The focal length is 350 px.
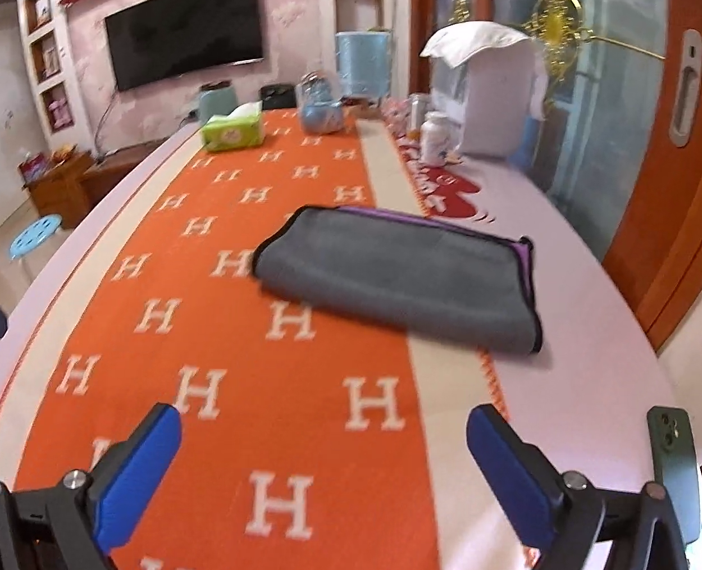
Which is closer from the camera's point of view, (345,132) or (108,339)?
(108,339)

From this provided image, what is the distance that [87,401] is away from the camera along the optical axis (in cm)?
24.3

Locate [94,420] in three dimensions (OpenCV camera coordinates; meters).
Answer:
(-0.231, 0.121, 0.230)

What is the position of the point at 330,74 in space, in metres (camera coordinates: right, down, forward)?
(-0.038, -0.488, 0.690)

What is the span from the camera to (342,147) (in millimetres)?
690

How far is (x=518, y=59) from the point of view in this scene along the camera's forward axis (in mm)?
511

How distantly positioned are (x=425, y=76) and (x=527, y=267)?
1.420 m

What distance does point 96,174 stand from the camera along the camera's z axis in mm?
1859

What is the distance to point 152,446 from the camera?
84mm

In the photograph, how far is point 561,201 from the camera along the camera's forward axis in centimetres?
74.1

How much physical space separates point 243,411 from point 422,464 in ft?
0.479

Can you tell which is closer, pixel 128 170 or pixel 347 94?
pixel 347 94

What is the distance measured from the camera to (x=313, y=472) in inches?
8.65

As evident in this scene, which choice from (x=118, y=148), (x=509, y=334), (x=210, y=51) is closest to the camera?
(x=509, y=334)

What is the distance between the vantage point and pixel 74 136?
1.865 meters

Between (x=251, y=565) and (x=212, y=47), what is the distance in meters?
2.456

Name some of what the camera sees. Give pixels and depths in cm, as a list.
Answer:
- grey towel (401,279): 35.8 cm

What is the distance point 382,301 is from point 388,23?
2.109 meters
